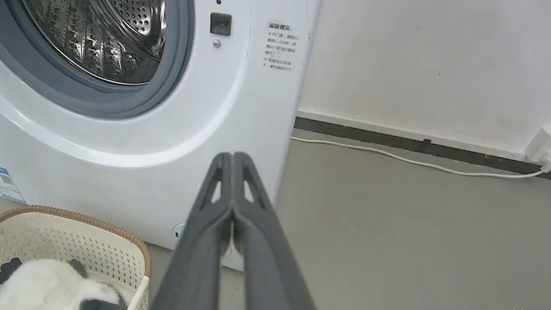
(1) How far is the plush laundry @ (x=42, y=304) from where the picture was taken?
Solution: 40.6 centimeters
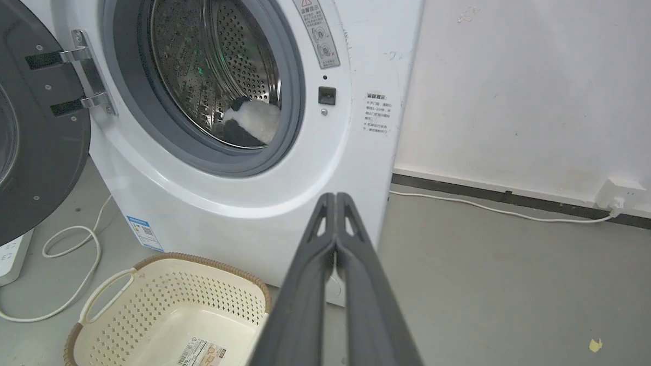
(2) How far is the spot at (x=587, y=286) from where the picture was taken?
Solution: 63.7 centimeters
